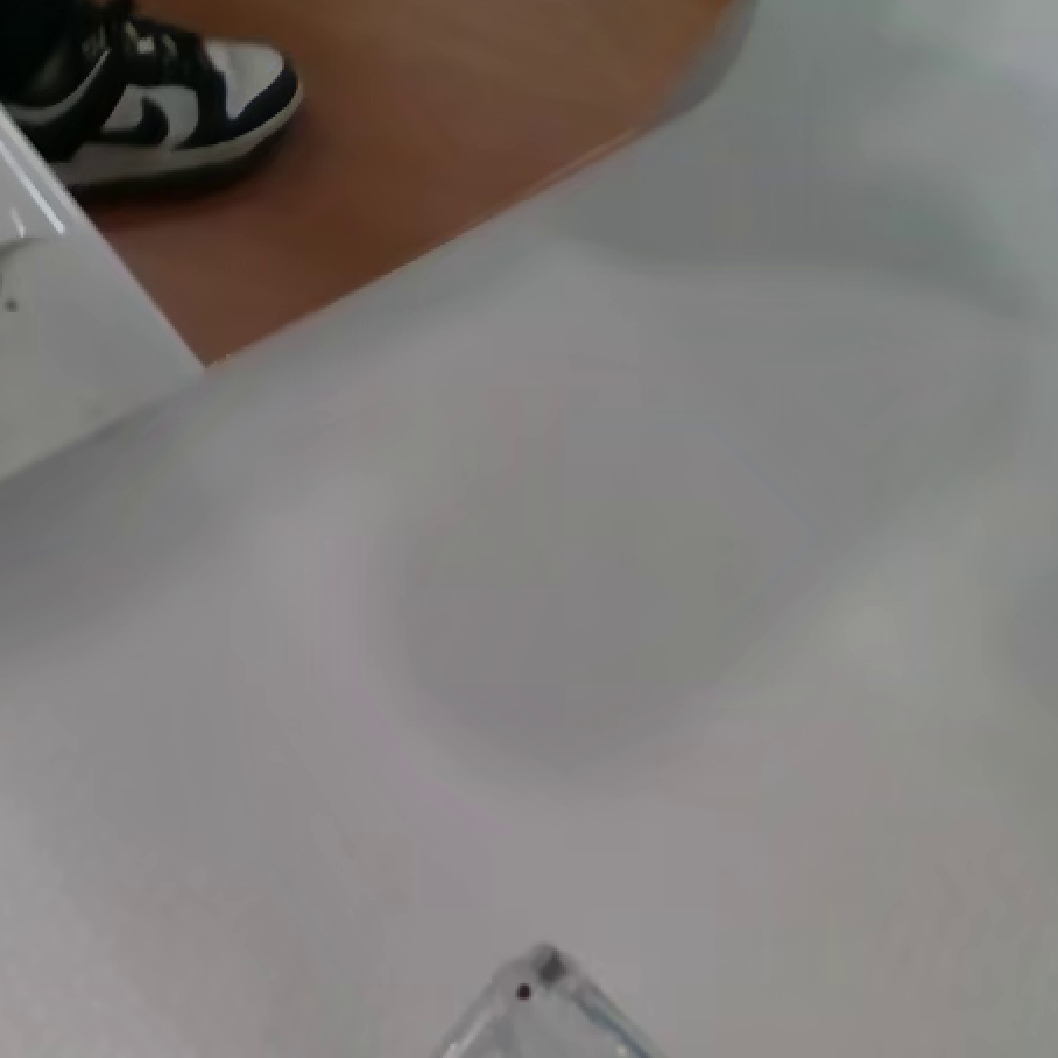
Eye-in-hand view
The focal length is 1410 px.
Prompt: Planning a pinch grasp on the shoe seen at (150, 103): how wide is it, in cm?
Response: 12.3

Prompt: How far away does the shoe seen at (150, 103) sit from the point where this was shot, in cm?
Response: 107.2

